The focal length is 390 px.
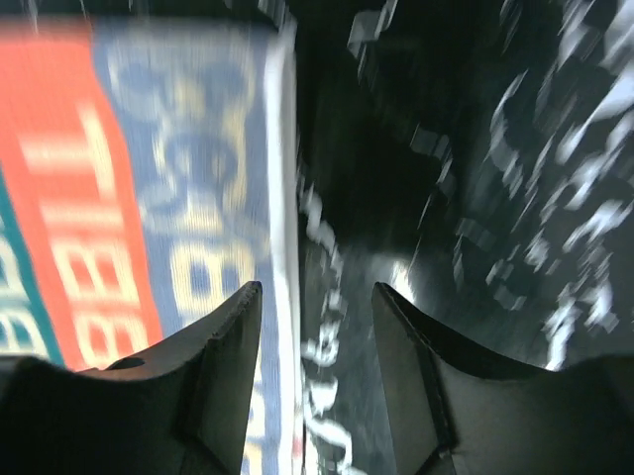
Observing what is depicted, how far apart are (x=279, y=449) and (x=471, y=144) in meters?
0.189

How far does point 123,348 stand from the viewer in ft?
0.656

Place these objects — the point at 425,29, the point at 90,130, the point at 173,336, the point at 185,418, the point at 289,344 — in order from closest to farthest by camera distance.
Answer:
1. the point at 185,418
2. the point at 173,336
3. the point at 425,29
4. the point at 90,130
5. the point at 289,344

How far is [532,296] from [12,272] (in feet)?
0.806

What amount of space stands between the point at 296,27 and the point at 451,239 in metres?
0.102

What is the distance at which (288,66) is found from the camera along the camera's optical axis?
0.144 m

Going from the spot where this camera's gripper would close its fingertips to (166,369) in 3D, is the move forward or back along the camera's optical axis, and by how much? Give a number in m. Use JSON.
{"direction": "back", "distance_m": 0.081}

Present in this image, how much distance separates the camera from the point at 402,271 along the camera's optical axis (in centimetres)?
17.1

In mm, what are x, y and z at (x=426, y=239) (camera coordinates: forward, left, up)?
(163, -44, 1)

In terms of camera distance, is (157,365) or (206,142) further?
(206,142)

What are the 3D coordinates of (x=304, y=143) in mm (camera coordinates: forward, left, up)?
(155, 7, 39)

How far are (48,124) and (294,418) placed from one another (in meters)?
0.180

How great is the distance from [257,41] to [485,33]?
8.1 cm

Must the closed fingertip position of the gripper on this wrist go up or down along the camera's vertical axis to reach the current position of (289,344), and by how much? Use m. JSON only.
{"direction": "down", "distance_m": 0.031}

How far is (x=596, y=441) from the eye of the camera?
0.035m

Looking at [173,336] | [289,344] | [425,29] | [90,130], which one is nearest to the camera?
[173,336]

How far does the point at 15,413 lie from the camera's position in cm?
3.4

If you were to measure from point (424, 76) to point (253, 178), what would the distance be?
0.075 metres

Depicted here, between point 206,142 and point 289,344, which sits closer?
point 206,142

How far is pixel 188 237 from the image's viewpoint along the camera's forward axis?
0.167m

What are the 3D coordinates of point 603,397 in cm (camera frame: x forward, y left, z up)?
(3.4, -2.5, -1.4)

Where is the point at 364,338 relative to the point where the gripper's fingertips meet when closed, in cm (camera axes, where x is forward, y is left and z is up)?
(3.8, -2.3, -2.8)

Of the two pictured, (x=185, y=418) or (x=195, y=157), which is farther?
(x=195, y=157)

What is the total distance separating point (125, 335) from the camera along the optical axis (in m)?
0.196

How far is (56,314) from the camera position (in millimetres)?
196

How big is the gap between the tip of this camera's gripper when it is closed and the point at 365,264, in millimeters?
32

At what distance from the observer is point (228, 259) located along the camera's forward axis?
172 millimetres
